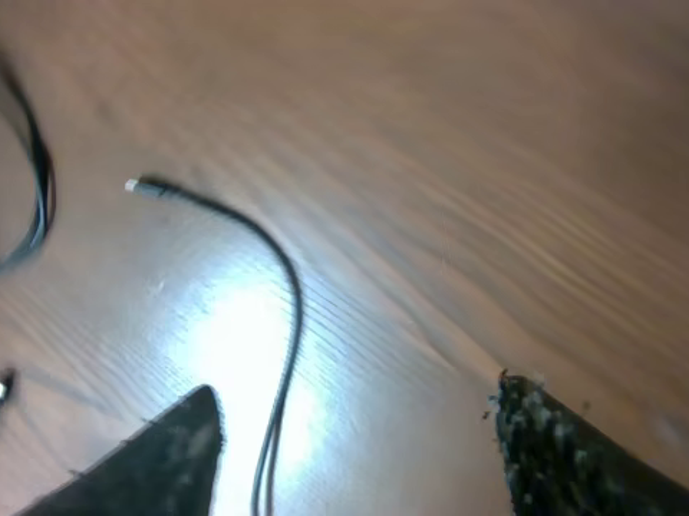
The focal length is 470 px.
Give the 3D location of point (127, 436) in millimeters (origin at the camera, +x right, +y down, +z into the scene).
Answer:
(-162, 134, 346)

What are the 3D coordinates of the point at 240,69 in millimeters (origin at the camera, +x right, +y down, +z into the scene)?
(-63, -114, 281)

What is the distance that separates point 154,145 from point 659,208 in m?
0.298

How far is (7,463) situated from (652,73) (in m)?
0.527

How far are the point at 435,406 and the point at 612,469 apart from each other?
0.234 m

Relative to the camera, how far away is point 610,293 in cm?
25.2

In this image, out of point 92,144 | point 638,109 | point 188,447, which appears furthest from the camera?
point 92,144

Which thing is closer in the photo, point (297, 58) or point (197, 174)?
point (297, 58)

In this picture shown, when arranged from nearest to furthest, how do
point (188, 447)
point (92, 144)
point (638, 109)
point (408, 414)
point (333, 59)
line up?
point (188, 447), point (638, 109), point (333, 59), point (408, 414), point (92, 144)

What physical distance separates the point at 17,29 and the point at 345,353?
311 mm

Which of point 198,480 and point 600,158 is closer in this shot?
point 198,480

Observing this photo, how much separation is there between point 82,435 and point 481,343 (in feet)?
1.006

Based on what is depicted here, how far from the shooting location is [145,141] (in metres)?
0.304

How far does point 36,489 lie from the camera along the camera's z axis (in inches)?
14.88

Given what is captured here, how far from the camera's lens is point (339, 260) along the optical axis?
28.5 cm

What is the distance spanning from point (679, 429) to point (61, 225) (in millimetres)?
411

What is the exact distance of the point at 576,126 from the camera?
24.3 centimetres

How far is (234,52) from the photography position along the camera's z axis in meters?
0.280

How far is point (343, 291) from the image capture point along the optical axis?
28.8 cm

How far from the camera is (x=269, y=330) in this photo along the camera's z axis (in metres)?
0.304

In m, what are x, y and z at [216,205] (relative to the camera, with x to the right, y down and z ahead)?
(-0.082, -0.034, 0.299)

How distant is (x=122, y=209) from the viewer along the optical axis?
31.6 cm

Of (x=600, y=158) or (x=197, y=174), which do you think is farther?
(x=197, y=174)
